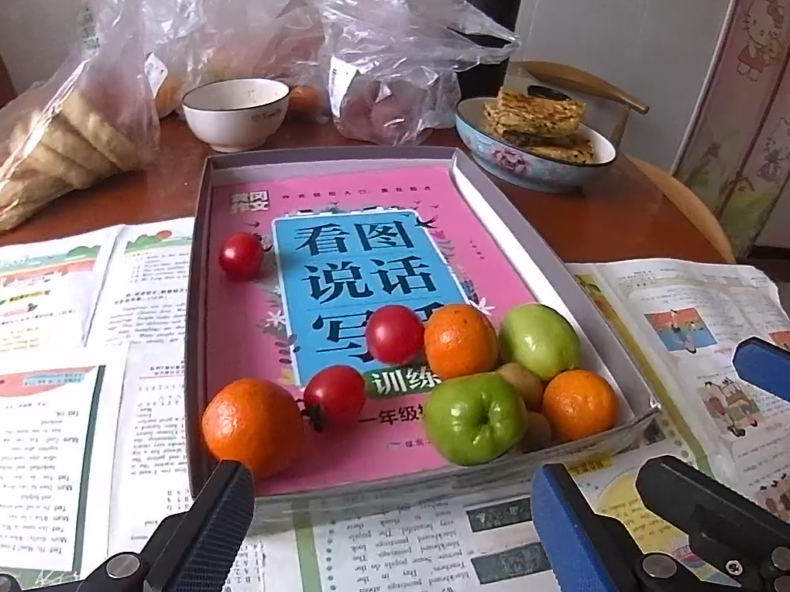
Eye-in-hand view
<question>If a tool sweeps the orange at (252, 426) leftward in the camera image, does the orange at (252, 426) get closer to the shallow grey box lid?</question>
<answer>no</answer>
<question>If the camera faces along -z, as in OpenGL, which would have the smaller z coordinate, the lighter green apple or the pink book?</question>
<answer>the pink book</answer>
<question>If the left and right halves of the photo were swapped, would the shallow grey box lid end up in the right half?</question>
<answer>no</answer>
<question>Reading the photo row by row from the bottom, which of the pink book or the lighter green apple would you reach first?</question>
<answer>the lighter green apple</answer>
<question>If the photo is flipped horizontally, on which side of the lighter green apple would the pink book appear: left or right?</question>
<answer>right</answer>
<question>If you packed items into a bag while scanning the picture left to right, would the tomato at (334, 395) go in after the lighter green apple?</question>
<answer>no</answer>
